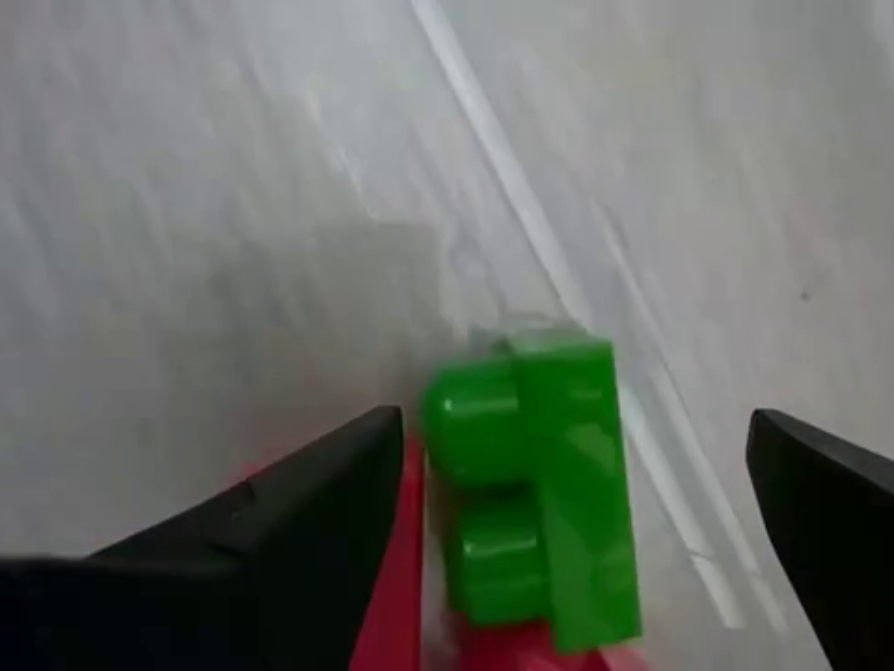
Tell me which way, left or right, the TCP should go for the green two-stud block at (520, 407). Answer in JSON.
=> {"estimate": "left"}
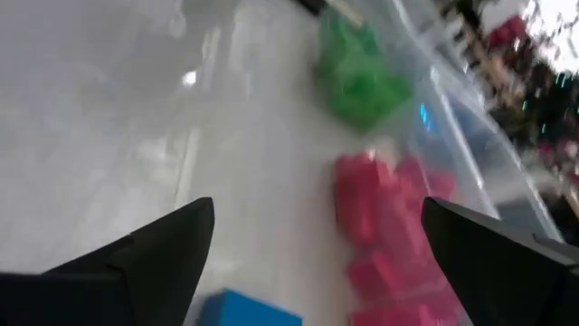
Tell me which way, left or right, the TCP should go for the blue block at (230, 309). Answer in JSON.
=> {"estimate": "left"}
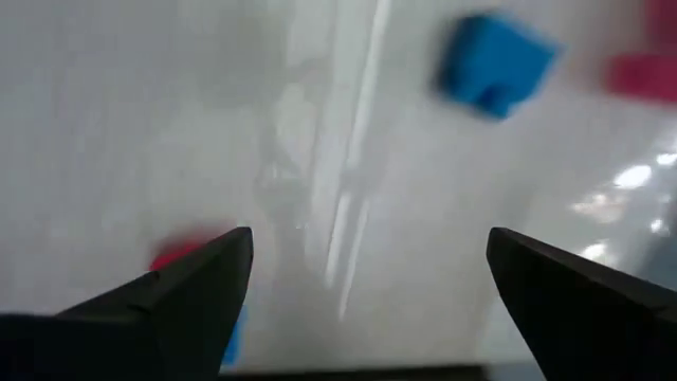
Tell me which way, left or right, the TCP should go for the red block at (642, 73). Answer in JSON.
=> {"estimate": "right"}
